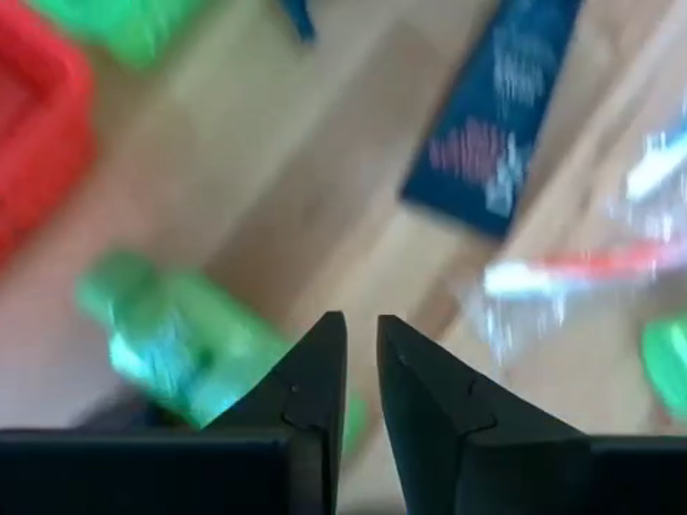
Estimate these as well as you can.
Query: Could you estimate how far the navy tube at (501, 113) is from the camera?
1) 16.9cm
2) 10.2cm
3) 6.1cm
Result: 1
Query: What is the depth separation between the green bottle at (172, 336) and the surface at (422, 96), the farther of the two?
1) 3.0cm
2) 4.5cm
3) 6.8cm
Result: 2
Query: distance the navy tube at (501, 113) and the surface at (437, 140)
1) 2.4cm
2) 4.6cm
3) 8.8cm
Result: 1
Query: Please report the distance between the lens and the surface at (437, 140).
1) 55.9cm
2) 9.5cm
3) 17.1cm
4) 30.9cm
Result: 3
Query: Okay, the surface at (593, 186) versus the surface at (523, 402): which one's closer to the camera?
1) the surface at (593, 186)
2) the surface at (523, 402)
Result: 2
